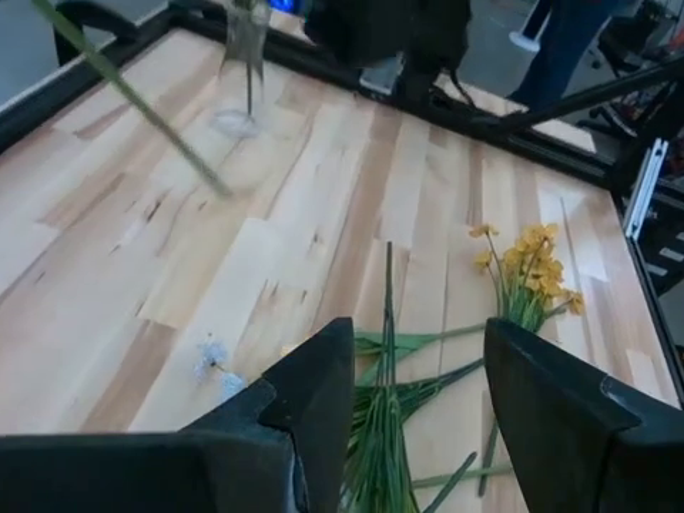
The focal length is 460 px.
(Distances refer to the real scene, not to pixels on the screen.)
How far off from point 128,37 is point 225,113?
0.551 feet

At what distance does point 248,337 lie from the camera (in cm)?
39.4

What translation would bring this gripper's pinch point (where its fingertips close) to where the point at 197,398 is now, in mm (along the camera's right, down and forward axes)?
(-125, 85, 242)

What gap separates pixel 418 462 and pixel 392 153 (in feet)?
1.358

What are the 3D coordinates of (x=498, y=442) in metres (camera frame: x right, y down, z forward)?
(0.134, 0.160, 0.384)

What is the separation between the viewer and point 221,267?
0.436 m

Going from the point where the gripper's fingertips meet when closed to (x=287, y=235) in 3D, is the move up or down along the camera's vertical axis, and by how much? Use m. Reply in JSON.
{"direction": "up", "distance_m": 0.041}

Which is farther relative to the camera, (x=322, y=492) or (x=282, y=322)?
(x=282, y=322)

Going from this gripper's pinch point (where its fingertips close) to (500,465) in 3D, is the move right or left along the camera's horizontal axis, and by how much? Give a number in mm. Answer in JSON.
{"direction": "right", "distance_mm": 113}

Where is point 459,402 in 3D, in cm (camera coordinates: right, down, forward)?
(10.5, 13.0, 40.1)

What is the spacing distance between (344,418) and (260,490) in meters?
0.044

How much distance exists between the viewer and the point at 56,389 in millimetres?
331

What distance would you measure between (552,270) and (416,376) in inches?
8.83

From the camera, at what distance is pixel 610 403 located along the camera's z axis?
0.204ft

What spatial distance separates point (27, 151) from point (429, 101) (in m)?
0.524

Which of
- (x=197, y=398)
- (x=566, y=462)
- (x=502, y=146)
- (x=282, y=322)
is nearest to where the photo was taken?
(x=566, y=462)

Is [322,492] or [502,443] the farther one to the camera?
[502,443]

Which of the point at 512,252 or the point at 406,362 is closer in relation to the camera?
the point at 406,362

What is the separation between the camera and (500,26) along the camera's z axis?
399.2 centimetres

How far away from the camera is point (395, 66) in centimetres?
73.9

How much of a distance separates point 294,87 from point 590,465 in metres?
0.688

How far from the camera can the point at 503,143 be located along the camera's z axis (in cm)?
72.3

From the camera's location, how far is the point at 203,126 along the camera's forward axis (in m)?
0.566

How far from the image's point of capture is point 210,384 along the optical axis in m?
0.360

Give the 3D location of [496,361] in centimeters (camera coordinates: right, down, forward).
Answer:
(3.3, 2.2, 9.4)

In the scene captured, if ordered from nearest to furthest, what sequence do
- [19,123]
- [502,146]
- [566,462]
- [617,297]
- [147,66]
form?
[566,462], [19,123], [617,297], [147,66], [502,146]

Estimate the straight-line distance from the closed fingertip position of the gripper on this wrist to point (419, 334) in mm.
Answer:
343
